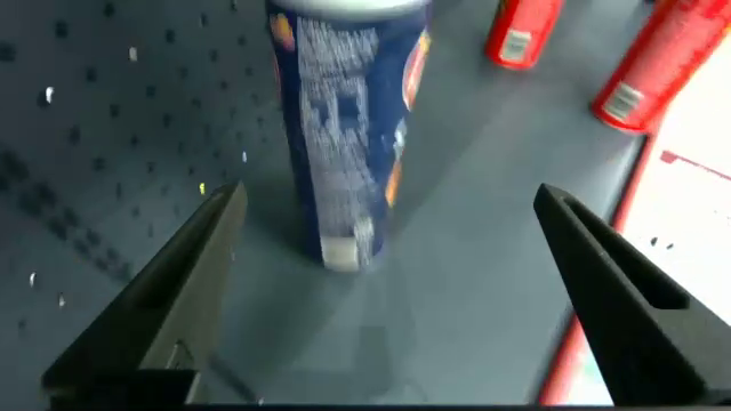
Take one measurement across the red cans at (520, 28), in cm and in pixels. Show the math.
Real span ≈ 6.3 cm
Opposite edges: (494, 20), (547, 38)
Span in the image = √((547 − 494)² + (38 − 20)²) = 56 px
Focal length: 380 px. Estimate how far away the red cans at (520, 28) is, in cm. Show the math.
Distance = focal length × real span / span in the image = 380 × 6.3 / 56 = 42.8 cm
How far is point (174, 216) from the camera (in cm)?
30.2
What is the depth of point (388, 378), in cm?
25.3
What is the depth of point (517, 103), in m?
0.437
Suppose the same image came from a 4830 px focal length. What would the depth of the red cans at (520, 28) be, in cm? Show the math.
Distance = focal length × real span / span in the image = 4830 × 6.3 / 56 = 543.4 cm
